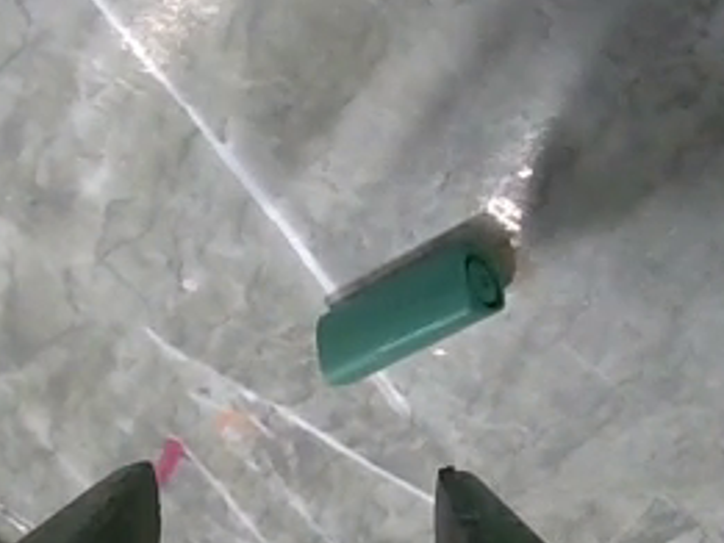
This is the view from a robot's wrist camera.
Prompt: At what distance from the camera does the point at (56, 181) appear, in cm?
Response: 18.2 centimetres.

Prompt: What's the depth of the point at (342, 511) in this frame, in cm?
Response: 21.2 centimetres.

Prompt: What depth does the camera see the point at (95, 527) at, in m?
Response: 0.115 metres.

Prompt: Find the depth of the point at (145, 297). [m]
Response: 0.193 metres.

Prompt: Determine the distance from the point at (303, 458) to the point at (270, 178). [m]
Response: 0.062 metres.

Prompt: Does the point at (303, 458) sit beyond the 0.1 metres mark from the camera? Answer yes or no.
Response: Yes.

